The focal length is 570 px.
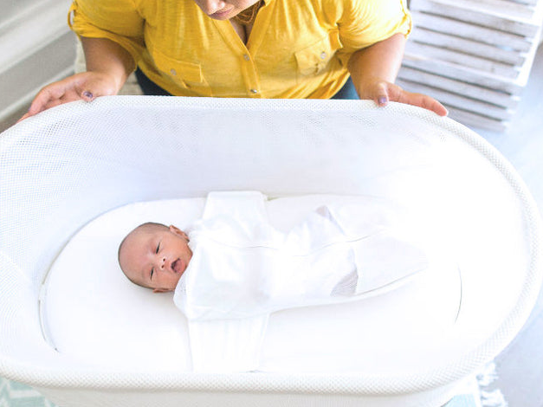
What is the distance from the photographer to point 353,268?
960 millimetres

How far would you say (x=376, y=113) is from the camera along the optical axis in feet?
2.95

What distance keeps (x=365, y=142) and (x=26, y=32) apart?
0.95m

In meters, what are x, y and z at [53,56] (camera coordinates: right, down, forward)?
(-0.56, -0.38, 1.54)

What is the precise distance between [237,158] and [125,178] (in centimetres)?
21

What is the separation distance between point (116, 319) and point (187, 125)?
351 mm

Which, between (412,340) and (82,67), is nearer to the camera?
(412,340)

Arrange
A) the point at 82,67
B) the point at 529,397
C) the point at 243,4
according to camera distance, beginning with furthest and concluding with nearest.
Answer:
the point at 82,67 > the point at 529,397 > the point at 243,4

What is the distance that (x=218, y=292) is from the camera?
0.97 meters

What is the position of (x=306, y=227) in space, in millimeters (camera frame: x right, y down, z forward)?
(63, 43, 1021)

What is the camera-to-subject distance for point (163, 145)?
1016 mm

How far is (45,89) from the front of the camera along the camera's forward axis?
946 millimetres

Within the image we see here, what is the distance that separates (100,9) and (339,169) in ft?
1.53

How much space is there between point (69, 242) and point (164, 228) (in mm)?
179

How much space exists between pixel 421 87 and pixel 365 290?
68 cm

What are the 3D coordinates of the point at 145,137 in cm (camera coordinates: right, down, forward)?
(-21, -11, 100)

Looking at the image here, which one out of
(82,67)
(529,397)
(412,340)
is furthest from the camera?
(82,67)

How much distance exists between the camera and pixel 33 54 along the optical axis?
149 cm

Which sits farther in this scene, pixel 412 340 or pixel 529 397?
pixel 529 397

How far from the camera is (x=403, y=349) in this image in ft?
2.97

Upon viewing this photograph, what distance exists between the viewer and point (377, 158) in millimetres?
996

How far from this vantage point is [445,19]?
1.27 metres
